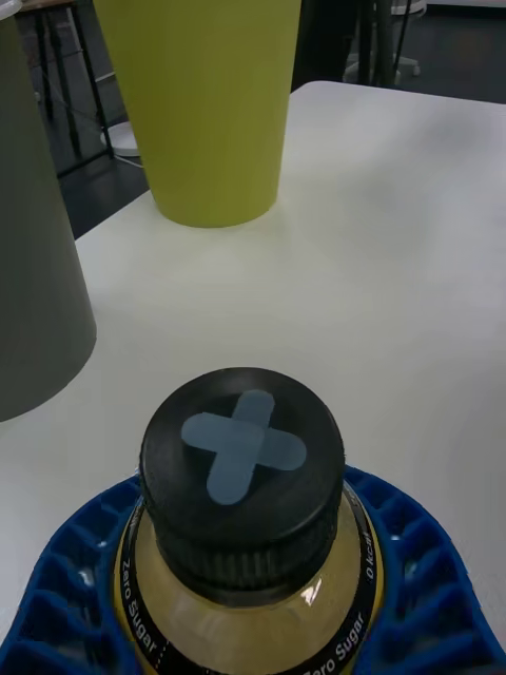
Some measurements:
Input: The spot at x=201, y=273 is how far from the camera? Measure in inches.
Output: Approximately 16.7 in.
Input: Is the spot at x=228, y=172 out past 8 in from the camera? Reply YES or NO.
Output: YES
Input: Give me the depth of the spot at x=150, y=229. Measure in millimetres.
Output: 485 mm, roughly.
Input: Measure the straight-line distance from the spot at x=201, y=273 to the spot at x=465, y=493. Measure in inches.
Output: Estimated: 11.7 in.
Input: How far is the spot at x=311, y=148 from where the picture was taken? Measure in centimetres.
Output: 63.7 cm, roughly.
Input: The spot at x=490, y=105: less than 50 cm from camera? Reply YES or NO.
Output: NO
